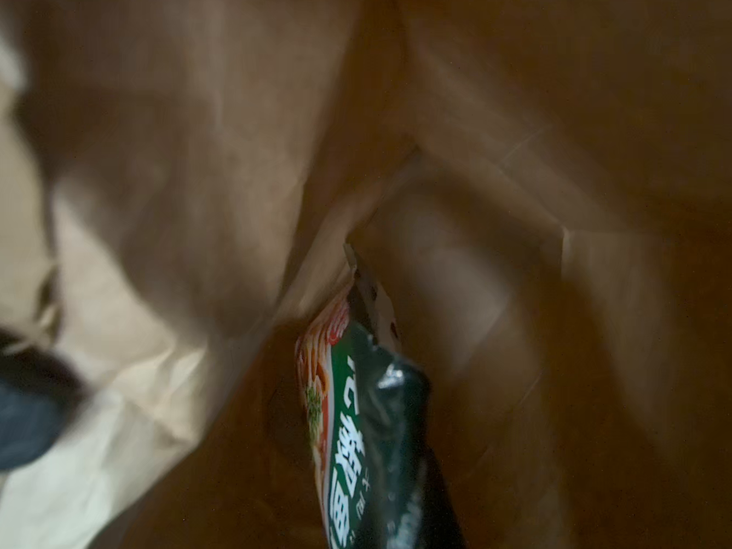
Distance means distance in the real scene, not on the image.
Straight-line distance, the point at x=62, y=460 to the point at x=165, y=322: 0.03 m.
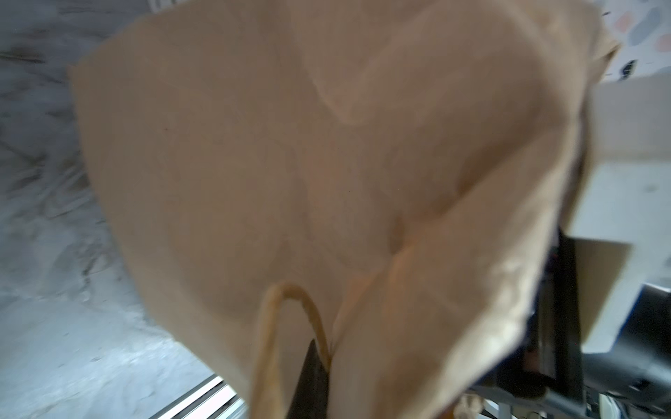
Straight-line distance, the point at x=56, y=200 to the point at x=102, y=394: 0.17 m.
